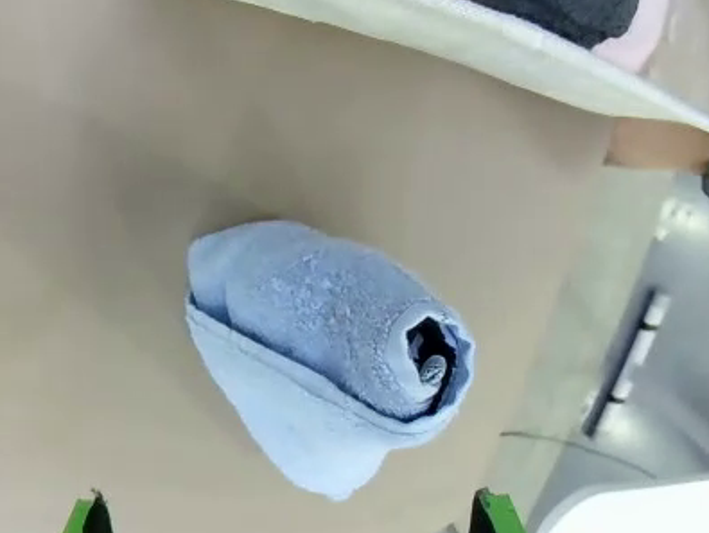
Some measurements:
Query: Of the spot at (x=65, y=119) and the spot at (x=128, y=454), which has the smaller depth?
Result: The spot at (x=65, y=119)
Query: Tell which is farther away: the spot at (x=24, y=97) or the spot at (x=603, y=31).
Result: The spot at (x=24, y=97)
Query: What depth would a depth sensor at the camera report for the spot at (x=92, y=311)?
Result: Around 33.6 cm
